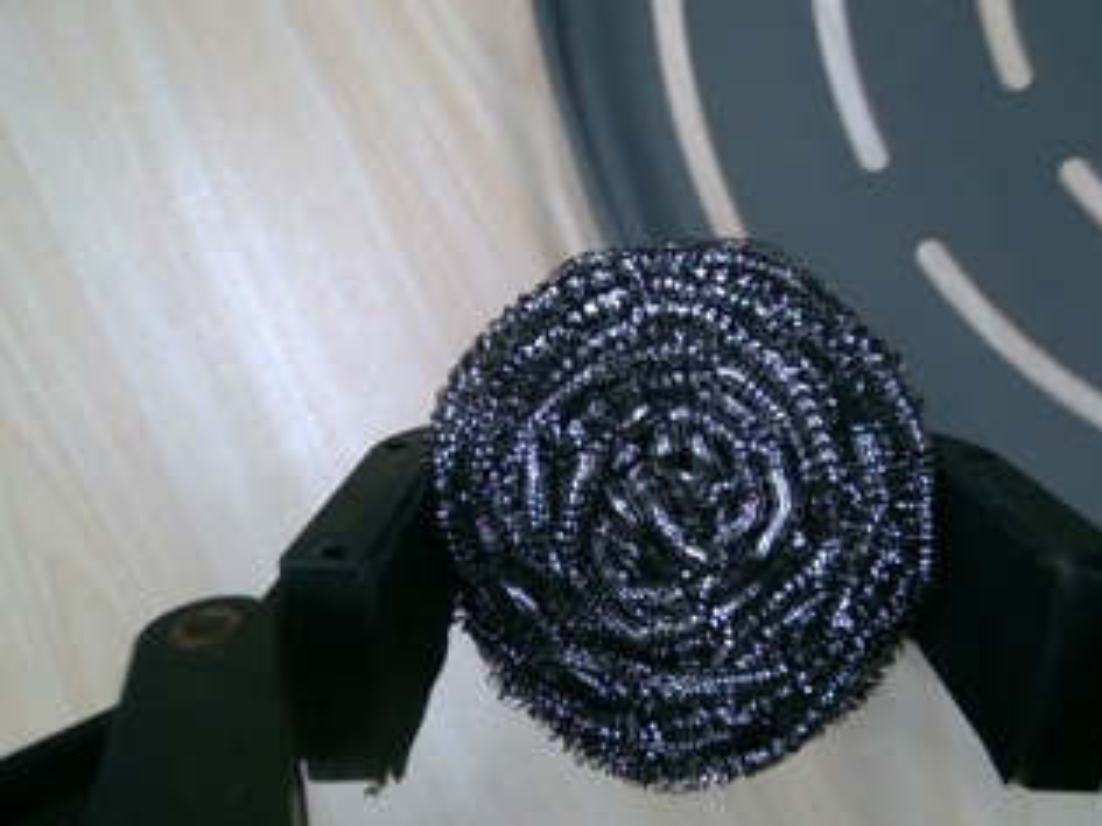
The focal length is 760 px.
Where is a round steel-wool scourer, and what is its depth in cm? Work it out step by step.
Location: (680, 442)
Edge pixels: (663, 245), (711, 782)
Apparent size = √((711 - 663)² + (782 - 245)²) = 539 px
True size ≈ 5.1 cm
Depth = focal length · true size / apparent size = 760 · 5.1 / 539 = 7.2 cm
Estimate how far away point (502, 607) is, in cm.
7.2
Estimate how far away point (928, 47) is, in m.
0.189
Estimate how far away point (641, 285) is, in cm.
7.5
